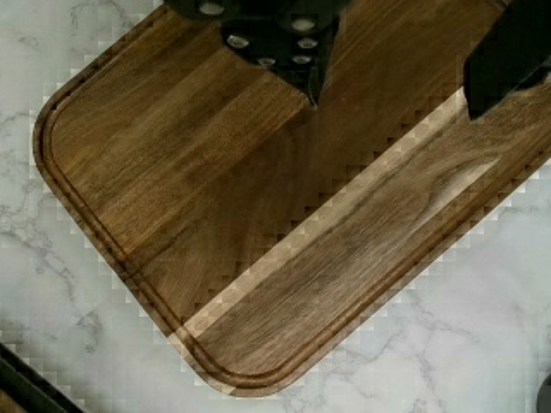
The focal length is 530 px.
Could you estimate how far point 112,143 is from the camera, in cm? 44.5 cm.
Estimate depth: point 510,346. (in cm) 41.0 cm.
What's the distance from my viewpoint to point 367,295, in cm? 41.1 cm.
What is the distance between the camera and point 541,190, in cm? 42.4 cm.
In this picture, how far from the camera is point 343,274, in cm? 41.4 cm.
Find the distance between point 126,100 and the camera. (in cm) 45.0 cm.
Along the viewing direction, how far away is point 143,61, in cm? 45.4 cm.
